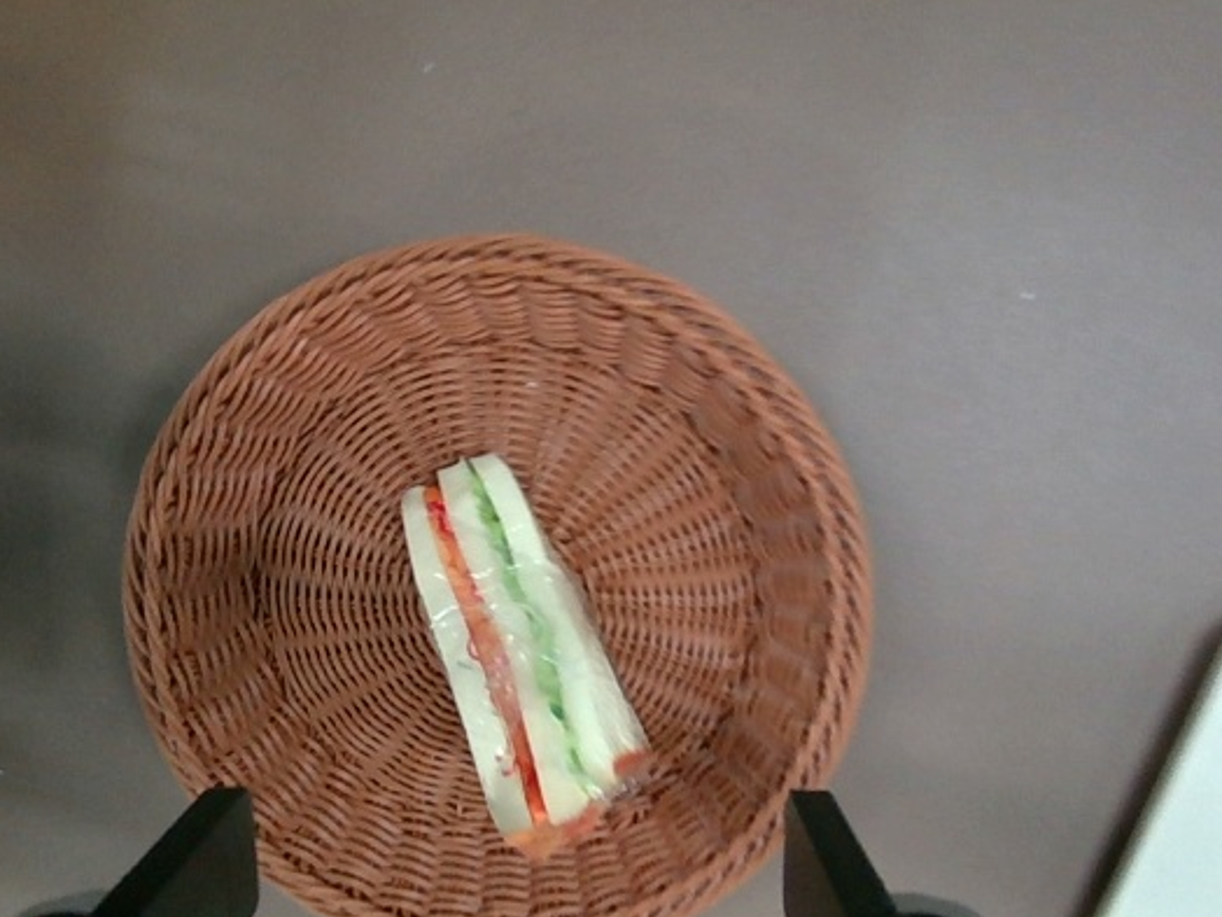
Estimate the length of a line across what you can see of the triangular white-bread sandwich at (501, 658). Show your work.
True size ≈ 5.4 cm
Edge pixels: (450, 682), (588, 619)
Size in the image = √((588 − 450)² + (682 − 619)²) = 152 px
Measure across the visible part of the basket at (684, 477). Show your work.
True size ≈ 29.0 cm
Edge pixels: (236, 335), (762, 861)
Size in the image = √((762 − 236)² + (861 − 335)²) = 744 px
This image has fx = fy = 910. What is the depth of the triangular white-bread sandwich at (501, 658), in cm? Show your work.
Depth = focal length × true size / size in the image = 910 × 5.4 / 152 = 32.3 cm
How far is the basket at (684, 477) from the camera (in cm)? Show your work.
Depth = focal length × true size / size in the image = 910 × 29.0 / 744 = 35.5 cm
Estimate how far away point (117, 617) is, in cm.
41.2
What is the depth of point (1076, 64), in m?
0.364
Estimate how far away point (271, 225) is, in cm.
38.2
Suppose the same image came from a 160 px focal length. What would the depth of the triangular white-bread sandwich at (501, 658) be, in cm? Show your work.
Depth = focal length × true size / size in the image = 160 × 5.4 / 152 = 5.7 cm
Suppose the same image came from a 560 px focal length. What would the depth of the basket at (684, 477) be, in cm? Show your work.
Depth = focal length × true size / size in the image = 560 × 29.0 / 744 = 21.8 cm
